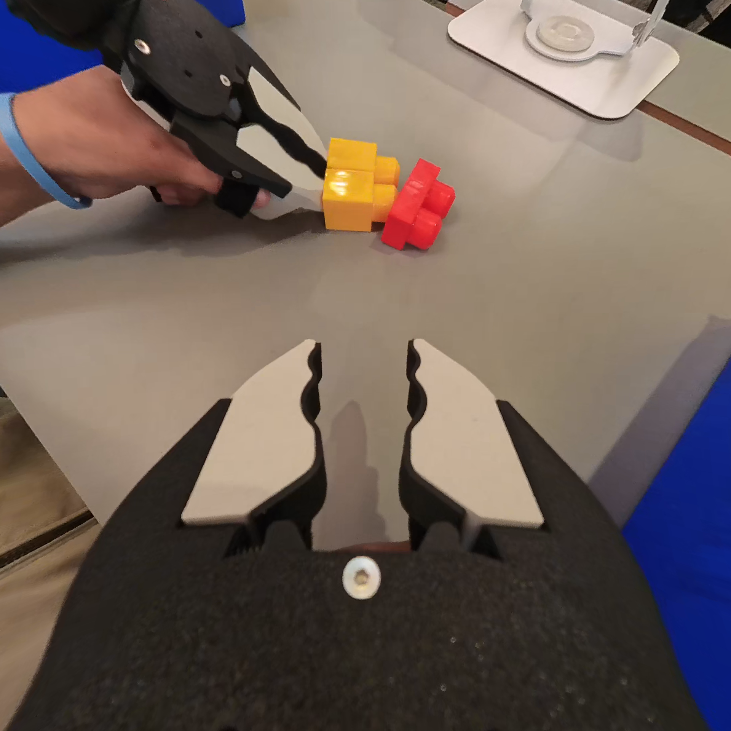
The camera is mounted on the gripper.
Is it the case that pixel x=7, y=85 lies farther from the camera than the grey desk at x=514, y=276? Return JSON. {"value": true}
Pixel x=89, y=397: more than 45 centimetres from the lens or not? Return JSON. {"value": false}
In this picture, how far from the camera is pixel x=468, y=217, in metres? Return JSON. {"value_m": 0.266}
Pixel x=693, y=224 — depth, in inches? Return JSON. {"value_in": 10.5}
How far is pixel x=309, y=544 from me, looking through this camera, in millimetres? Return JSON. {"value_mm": 177}
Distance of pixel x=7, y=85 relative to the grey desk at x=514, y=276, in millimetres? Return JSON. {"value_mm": 509}
